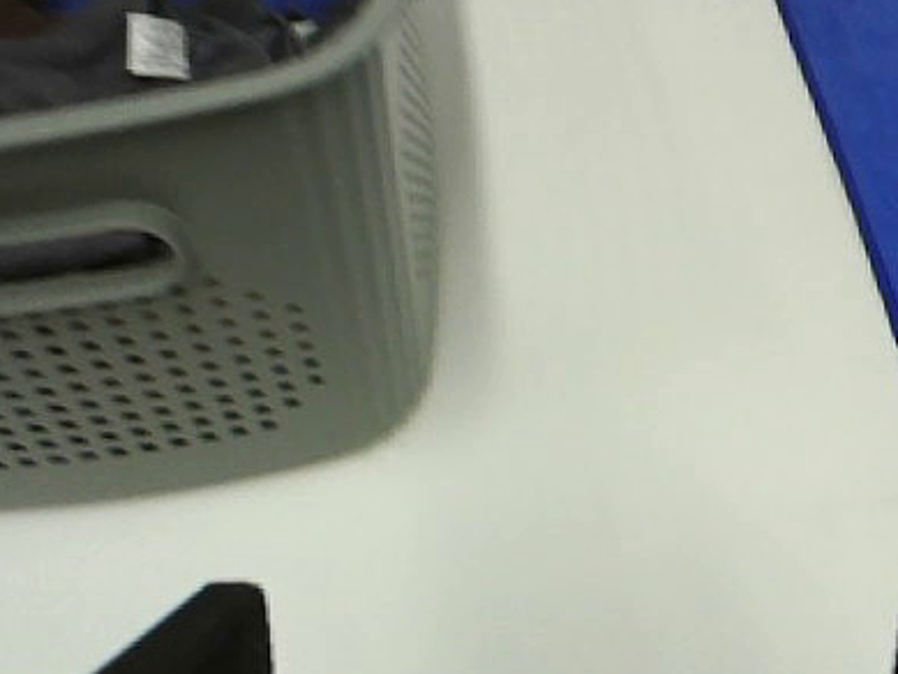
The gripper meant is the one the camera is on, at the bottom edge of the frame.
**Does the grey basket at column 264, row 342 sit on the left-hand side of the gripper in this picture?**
yes

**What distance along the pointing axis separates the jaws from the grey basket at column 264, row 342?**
roughly 25 centimeters

